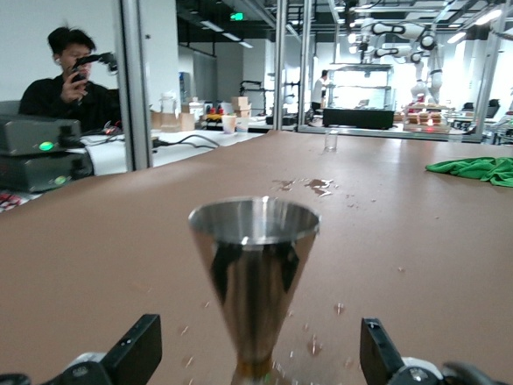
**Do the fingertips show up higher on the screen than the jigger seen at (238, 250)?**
no

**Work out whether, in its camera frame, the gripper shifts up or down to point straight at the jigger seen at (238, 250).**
up

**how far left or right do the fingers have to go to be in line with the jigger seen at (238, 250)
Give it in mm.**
left 6

